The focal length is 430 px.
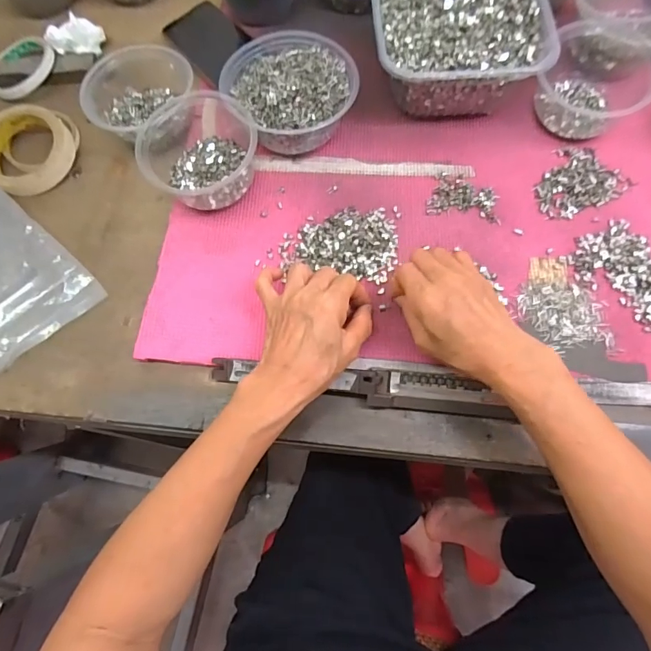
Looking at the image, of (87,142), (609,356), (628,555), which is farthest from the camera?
(87,142)

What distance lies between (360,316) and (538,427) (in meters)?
0.163

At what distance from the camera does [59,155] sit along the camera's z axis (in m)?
0.464

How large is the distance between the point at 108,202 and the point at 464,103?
1.296 feet

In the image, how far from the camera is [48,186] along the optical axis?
470 mm

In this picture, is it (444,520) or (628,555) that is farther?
(444,520)

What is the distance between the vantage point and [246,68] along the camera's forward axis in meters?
0.455

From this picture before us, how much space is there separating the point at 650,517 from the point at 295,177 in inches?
16.14

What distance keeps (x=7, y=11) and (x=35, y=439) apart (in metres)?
0.902

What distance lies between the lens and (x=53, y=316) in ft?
1.393

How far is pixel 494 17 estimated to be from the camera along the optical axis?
45.1 centimetres

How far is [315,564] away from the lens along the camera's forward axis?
0.534 meters

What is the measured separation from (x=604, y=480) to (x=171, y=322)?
36.6cm

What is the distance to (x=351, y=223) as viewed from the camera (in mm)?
436

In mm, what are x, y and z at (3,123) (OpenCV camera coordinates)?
(-353, -221, 474)

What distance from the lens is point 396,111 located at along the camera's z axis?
0.489m

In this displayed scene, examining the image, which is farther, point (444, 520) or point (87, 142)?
point (444, 520)

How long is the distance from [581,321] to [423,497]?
2.461 feet

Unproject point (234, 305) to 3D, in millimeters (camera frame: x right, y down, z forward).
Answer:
(-87, -19, 417)

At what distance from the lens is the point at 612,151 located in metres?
0.460

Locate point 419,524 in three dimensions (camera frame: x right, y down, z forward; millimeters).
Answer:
(180, 383, 833)

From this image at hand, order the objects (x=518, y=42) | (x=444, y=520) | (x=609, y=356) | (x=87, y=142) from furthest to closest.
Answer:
(x=444, y=520)
(x=87, y=142)
(x=518, y=42)
(x=609, y=356)

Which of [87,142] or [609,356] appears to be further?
[87,142]
